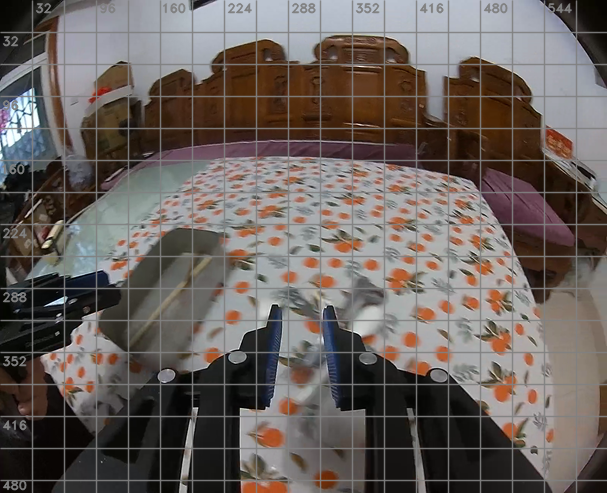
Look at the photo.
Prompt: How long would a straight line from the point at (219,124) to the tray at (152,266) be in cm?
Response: approx. 136.5 cm

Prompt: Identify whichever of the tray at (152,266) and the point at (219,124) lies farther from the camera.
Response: the point at (219,124)

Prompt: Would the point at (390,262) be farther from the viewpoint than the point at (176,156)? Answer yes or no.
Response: no

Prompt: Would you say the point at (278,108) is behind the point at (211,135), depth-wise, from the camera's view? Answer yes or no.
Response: no

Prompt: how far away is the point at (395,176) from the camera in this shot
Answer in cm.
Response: approx. 54.8 cm

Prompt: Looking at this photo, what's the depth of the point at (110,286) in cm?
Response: approx. 14.7 cm

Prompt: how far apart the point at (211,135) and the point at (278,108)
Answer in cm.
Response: approx. 51.5 cm

